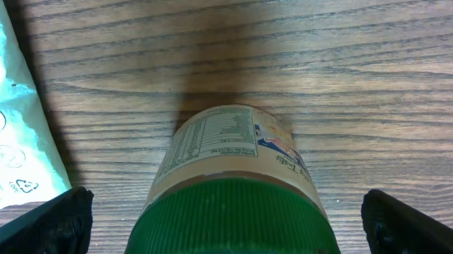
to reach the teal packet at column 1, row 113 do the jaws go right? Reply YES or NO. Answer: NO
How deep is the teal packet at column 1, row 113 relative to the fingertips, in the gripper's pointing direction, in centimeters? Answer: About 2.5 centimeters, forward only.
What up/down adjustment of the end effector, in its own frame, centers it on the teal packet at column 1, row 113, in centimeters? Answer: You'd move 2.2 centimeters up.
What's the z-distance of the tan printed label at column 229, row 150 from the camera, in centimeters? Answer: Roughly 8.6 centimeters.
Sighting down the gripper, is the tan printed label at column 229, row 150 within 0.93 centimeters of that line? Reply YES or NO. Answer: NO
